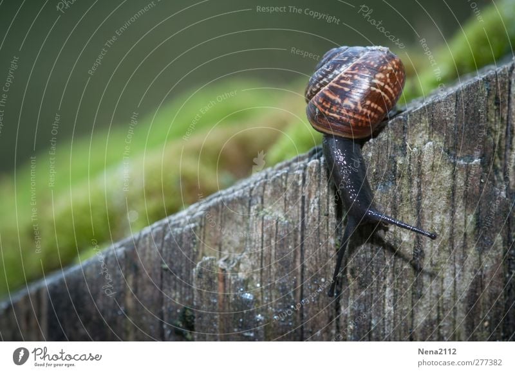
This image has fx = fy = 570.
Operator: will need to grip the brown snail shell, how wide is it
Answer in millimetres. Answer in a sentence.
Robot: It's about 20mm across.
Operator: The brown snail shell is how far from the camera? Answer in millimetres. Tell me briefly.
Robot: Looks like 103mm.
